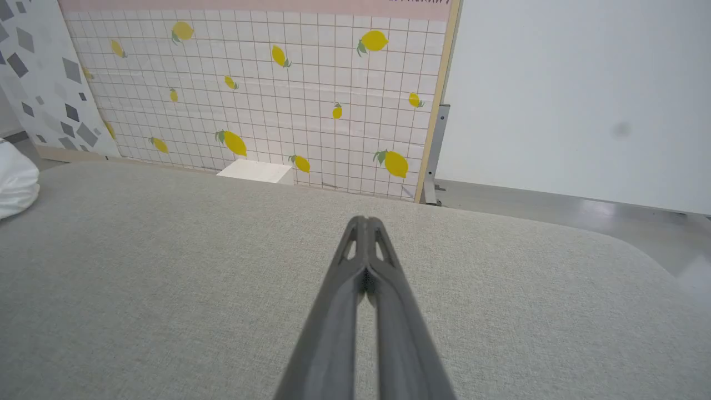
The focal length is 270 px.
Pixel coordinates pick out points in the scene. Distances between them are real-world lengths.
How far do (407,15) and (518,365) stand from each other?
2.540ft

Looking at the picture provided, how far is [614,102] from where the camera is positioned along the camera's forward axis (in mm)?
866

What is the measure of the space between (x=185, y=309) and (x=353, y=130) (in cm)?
72.8

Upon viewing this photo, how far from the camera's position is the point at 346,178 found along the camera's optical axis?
0.981 metres

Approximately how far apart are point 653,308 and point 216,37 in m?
1.098

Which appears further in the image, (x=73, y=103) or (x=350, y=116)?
(x=73, y=103)

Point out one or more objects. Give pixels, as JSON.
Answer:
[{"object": "garment", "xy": [14, 185]}]

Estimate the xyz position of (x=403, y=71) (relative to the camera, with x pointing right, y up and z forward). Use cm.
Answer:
(13.2, 35.8, 76.8)

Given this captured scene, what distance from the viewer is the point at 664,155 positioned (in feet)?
2.992

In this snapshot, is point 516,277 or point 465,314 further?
point 516,277

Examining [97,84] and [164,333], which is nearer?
[164,333]

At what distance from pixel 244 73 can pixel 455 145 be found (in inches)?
30.50

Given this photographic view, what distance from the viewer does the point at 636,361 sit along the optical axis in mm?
236

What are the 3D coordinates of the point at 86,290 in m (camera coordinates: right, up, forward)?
(-0.266, -0.091, 0.257)

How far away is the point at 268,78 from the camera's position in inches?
33.36

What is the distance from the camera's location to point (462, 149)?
1042 mm

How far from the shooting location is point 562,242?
1.243ft

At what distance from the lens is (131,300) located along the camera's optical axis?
251 millimetres
